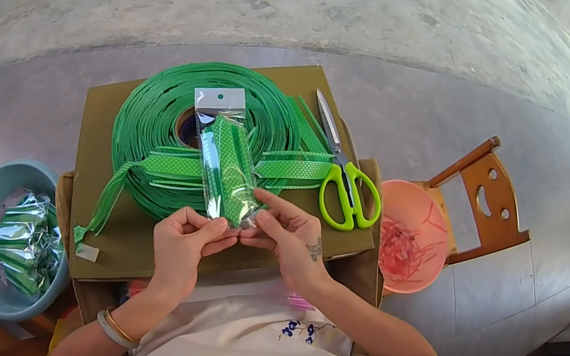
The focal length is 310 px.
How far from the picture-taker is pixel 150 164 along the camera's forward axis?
33.8cm

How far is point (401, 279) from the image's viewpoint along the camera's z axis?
2.085 ft

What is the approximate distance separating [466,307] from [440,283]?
0.173 meters

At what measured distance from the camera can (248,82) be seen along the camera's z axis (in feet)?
1.496

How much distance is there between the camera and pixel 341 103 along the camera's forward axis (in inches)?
45.22

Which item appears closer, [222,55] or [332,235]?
[332,235]

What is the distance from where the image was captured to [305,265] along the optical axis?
1.081 feet

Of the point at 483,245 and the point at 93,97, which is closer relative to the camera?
the point at 93,97

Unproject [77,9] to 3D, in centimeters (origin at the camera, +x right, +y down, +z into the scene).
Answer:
(-106.4, -92.2, 116.4)

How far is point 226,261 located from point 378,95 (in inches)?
40.78

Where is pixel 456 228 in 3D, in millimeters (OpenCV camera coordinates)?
(685, 192, 1058)

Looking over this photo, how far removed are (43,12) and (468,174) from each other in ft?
6.730

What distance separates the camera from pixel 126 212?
1.379 ft

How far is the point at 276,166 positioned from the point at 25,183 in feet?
1.882

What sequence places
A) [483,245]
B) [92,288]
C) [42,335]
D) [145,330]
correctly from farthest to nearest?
[483,245] → [42,335] → [92,288] → [145,330]

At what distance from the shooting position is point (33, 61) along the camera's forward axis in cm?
99.1

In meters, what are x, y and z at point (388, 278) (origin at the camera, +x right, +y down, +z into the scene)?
(0.240, 0.225, 0.641)

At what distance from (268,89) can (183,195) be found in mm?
207

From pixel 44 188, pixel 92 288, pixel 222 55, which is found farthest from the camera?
pixel 222 55

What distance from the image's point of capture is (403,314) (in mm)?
881

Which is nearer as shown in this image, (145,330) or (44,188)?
(145,330)

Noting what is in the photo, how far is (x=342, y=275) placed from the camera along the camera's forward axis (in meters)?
0.486

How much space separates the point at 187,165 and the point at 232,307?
7.33 inches
